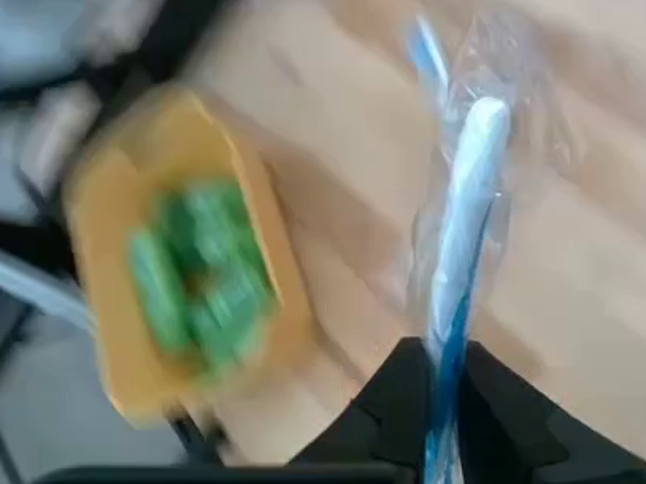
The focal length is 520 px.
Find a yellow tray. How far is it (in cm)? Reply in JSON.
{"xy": [165, 149], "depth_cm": 39.6}
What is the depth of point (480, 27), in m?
0.347
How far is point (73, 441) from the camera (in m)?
1.700
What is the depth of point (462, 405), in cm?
8.8
